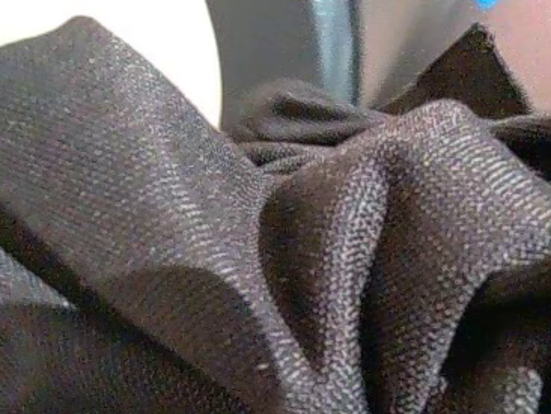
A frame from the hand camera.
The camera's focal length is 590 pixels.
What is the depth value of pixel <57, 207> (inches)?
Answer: Approx. 3.1 inches.
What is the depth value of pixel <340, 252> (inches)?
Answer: Approx. 2.9 inches.
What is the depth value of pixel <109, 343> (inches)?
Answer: Approx. 3.2 inches.
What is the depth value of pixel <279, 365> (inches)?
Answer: Approx. 2.7 inches.
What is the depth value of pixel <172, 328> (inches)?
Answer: Approx. 2.9 inches.
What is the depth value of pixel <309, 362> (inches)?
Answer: Approx. 2.8 inches.
